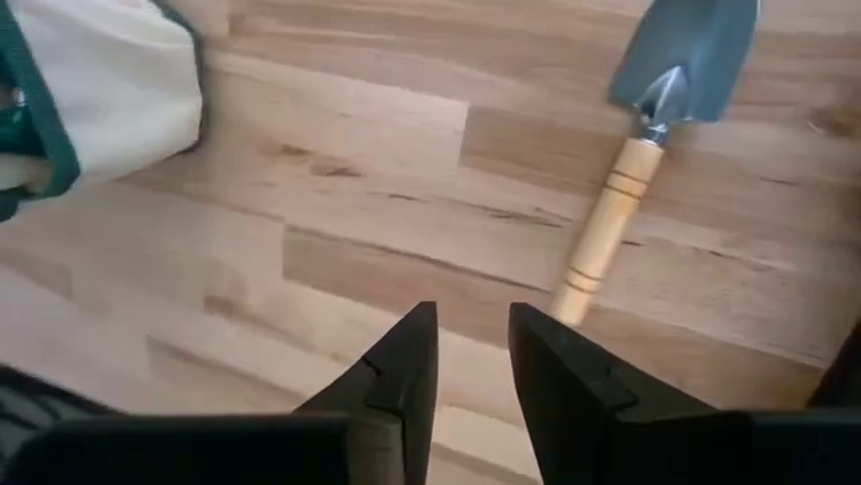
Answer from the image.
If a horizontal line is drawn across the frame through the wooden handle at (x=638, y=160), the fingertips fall below it.
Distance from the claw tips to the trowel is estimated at 149mm.
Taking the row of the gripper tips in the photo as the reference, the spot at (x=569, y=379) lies below it.
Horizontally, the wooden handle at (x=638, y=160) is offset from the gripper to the right.
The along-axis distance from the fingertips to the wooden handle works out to 99mm.
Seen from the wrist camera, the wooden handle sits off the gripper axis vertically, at 22mm up.
